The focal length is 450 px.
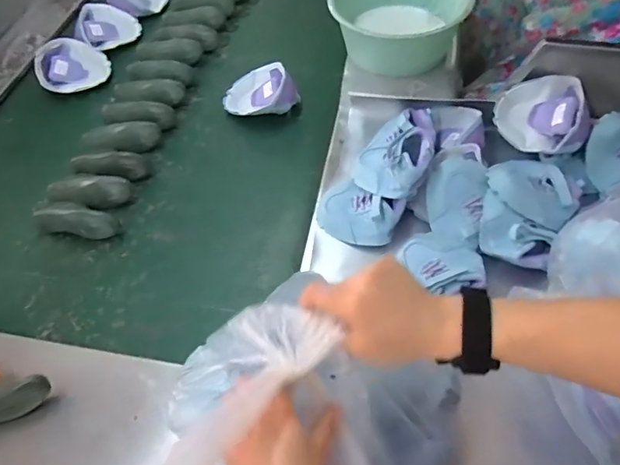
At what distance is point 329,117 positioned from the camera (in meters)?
1.004

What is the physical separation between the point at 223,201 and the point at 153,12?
2.263 feet

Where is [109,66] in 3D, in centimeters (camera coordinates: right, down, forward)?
(-48.1, -39.9, 110.7)

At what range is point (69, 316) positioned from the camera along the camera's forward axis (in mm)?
776

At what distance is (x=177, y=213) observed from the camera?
0.889 meters

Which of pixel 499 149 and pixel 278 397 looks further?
pixel 499 149

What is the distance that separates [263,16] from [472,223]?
2.954ft

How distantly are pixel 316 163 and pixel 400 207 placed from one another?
25.4 centimetres

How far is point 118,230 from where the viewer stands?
84.6cm

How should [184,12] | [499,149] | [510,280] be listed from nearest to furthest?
1. [510,280]
2. [499,149]
3. [184,12]

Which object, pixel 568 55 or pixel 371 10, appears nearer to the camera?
pixel 568 55

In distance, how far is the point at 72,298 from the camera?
79.6cm

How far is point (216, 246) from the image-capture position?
2.786 ft

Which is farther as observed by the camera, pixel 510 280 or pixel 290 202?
pixel 290 202

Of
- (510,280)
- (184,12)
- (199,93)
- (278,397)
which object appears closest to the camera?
(278,397)

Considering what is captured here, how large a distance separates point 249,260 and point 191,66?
544 mm

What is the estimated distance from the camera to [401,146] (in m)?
0.729

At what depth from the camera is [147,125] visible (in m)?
0.956

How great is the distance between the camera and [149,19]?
4.074ft

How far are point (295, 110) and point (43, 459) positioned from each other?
0.772m

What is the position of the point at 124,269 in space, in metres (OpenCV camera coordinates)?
(-0.329, 0.065, 0.819)

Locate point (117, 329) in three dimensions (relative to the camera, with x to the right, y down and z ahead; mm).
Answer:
(-311, 156, 748)

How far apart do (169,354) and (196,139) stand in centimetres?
47.2
